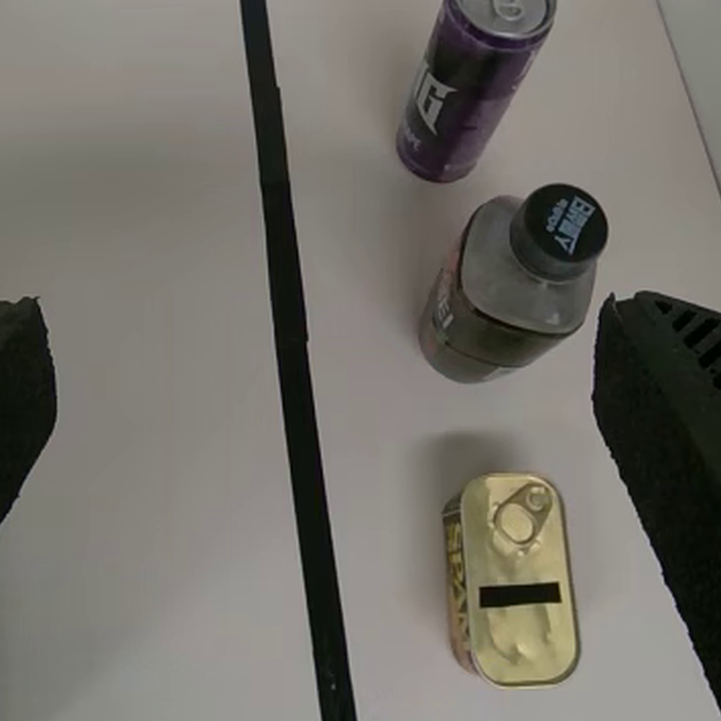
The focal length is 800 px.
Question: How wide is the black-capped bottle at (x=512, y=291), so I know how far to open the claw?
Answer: 68mm

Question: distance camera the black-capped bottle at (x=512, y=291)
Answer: 367mm

